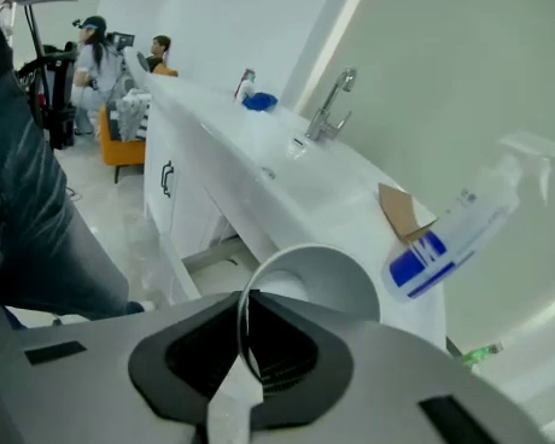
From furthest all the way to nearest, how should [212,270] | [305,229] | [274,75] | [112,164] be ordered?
[112,164] > [274,75] > [212,270] > [305,229]

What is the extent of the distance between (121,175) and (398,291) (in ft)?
5.033

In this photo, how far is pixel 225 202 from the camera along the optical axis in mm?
338

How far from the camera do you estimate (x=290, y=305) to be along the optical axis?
0.091 m

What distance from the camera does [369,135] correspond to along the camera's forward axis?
2.302 ft

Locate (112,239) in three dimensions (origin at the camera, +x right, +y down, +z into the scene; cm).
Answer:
(-86.7, 11.8, 73.4)

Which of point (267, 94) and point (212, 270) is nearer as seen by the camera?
point (212, 270)

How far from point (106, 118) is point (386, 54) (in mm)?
1414

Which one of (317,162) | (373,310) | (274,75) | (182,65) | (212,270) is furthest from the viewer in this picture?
(182,65)

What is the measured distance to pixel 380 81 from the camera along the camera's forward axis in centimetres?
59.2

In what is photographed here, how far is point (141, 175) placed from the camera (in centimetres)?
106.9

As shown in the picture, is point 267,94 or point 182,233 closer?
point 182,233

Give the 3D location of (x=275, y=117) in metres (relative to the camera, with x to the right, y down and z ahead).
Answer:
(0.002, -0.426, 0.672)

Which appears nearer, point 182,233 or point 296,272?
point 296,272

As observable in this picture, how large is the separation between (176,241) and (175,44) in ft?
6.672

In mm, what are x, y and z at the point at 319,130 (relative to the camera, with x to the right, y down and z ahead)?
(154, -315, 590)

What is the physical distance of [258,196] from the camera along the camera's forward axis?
22.5cm

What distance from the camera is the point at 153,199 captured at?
71.1cm

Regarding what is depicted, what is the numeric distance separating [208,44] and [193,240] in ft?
4.575

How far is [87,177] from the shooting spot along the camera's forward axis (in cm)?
81.0

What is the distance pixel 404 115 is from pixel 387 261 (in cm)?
66.6

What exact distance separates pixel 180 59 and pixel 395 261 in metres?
2.063

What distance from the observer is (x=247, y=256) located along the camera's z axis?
0.479 metres
